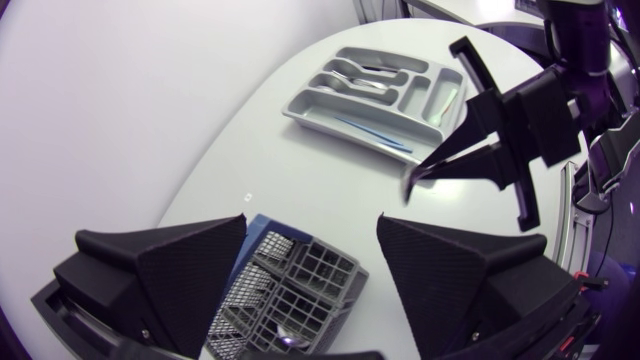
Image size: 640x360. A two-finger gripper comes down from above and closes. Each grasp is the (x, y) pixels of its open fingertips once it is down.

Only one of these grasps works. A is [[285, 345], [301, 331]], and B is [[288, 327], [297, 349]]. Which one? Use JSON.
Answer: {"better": "A", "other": "finger_hits_object"}

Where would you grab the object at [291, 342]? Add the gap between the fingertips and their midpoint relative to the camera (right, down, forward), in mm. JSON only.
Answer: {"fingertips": [[281, 348], [299, 325]], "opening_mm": 37, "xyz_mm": [-22, 188, 190]}

